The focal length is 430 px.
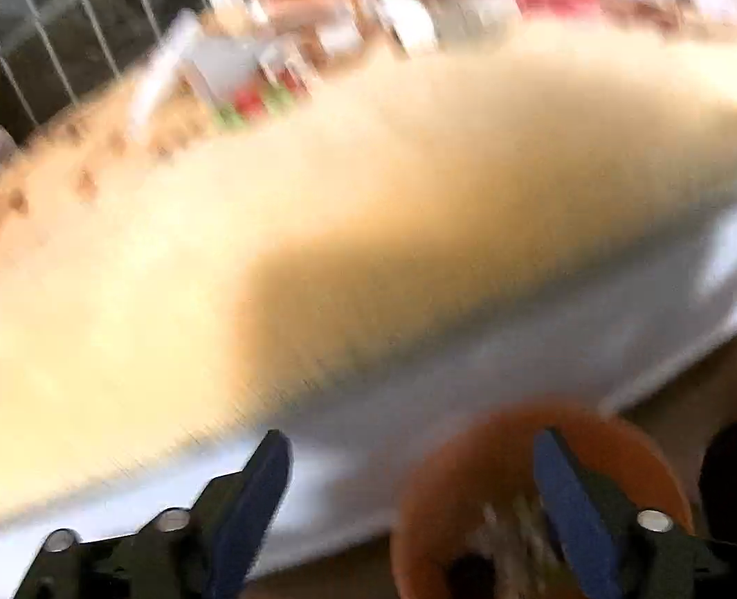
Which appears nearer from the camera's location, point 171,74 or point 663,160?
point 663,160

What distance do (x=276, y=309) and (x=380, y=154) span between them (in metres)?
0.077

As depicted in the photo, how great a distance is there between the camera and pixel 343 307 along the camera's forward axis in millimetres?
147

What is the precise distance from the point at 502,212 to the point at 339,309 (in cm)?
7.1

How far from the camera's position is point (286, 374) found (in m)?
0.145

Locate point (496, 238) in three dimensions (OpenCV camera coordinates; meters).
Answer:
(0.047, -0.023, 0.153)

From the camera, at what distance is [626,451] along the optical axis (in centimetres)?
29.5

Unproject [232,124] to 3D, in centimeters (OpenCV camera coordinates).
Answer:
(-9.4, -12.0, 26.4)

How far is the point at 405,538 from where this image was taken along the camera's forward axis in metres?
0.280

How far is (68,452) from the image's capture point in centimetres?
13.8

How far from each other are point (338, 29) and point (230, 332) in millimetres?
283

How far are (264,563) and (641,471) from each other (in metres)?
0.421

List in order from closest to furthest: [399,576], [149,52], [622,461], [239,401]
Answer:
[239,401]
[399,576]
[622,461]
[149,52]

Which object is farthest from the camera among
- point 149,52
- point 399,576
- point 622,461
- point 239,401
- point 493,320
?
point 149,52

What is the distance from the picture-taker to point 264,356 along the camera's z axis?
0.145 metres

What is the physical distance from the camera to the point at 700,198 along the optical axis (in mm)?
162

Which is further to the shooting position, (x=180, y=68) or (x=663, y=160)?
(x=180, y=68)

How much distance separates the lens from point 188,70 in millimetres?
285

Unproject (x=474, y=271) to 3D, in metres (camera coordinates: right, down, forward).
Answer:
(0.038, -0.011, 0.152)

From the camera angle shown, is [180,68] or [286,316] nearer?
[286,316]

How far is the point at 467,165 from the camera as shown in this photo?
0.527ft

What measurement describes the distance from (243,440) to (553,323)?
20.2 cm

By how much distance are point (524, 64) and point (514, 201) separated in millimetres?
127
